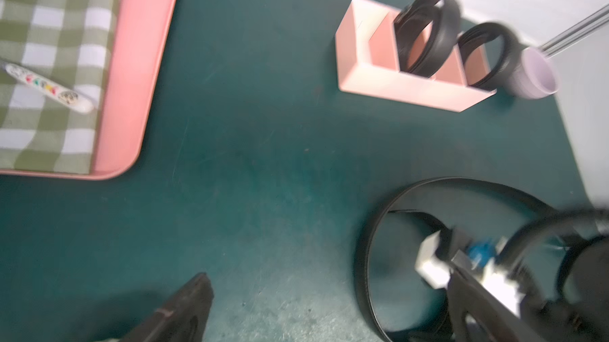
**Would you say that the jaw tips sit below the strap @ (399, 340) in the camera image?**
no

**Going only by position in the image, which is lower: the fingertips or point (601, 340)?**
point (601, 340)

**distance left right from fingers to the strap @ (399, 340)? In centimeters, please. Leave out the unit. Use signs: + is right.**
10.4

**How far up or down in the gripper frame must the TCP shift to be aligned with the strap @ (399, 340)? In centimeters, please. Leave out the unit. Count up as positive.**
-24.6

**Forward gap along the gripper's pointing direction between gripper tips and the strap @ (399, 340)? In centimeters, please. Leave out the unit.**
10.7

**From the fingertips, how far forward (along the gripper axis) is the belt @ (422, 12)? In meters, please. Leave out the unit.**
0.332

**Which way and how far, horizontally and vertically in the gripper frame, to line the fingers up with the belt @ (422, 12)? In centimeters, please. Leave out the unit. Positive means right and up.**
[14.9, 12.3]

